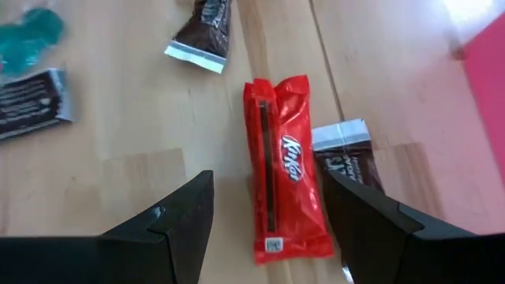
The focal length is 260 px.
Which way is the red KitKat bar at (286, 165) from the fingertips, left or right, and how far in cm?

Probably 0.6 cm to the right.

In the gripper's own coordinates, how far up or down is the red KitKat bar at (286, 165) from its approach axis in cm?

Looks like 0.2 cm up.

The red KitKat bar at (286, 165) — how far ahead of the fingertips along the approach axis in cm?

1.3 cm more.

